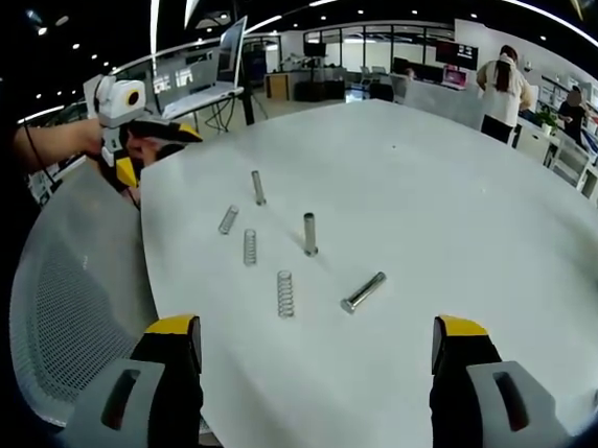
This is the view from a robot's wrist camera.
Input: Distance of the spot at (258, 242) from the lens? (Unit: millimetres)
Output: About 294 millimetres.
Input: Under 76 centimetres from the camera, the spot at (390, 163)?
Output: Yes.
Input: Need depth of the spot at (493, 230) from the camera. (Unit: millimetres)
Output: About 266 millimetres.
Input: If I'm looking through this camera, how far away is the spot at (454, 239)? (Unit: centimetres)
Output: About 26 centimetres.
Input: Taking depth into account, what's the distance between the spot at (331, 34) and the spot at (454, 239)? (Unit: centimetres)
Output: About 589 centimetres.
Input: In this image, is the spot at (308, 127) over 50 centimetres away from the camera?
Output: Yes.
